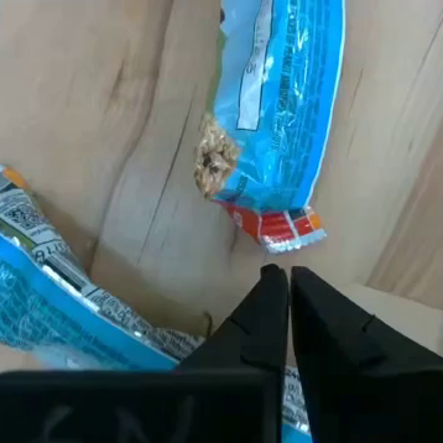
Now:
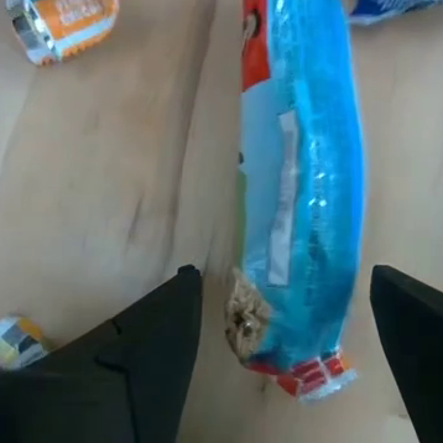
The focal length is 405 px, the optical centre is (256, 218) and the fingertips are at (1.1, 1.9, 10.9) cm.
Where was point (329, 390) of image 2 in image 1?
[296, 245]
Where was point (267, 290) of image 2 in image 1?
[237, 133]
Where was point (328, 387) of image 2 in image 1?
[295, 243]
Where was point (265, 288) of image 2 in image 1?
[234, 132]
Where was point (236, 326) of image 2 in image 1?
[204, 166]
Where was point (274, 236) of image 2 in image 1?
[246, 80]
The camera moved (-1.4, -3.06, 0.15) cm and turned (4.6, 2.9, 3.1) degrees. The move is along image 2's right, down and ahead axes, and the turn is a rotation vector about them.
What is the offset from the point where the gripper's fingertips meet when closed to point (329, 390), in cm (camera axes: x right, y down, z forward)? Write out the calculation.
In image 1: (296, 245)
Lens distortion: small
With the camera's turn undone = (296, 245) rotated by (-4.6, -2.9, -3.1) degrees = (278, 276)
Parallax in y = 276 − 390 = -114 px
Pixels from centre = 276 − 218 = 58 px
Depth = (focal length × move down − pixels from centre × move ahead) / parallax = (405 × (-3.06) − 58 × 0.15) / (-114) = (-1239.3 − 8.7) / (-114) = -1248 / (-114) = 10.9 cm
Right of the camera = (x − centre x) × depth / focal length = (329 − 256) × 10.9 / 405 = 2.0 cm
Down from the camera = (y − centre y) × depth / focal length = (390 − 218) × 10.9 / 405 = 4.6 cm
From the fingertips = (right, down, depth) − fingertips = (2.0, 4.6, 10.9) − (1.1, 1.9, 10.9) = (0.9, 2.7, 0.0) cm
Between the fingers? no
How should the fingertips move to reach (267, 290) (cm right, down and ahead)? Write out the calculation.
In image 1: (237, 133)
Lens distortion: small
With the camera's turn undone = (237, 133) rotated by (-4.6, -2.9, -3.1) degrees = (213, 168)
Parallax in y = 168 − 290 = -122 px
Pixels from centre = 168 − 218 = -50 px
Depth = (focal length × move down − pixels from centre × move ahead) / parallax = (405 × (-3.06) − (-50) × 0.15) / (-122) = (-1239.3 − (-7.5)) / (-122) = -1231.8 / (-122) = 10.1 cm
Right of the camera = (x − centre x) × depth / focal length = (267 − 256) × 10.1 / 405 = 0.3 cm
Down from the camera = (y − centre y) × depth / focal length = (290 − 218) × 10.1 / 405 = 1.8 cm
From the fingertips = (right, down, depth) − fingertips = (0.3, 1.8, 10.1) − (1.1, 1.9, 10.9) = (-0.8, -0.1, -0.8) cm
Between the fingers? yes
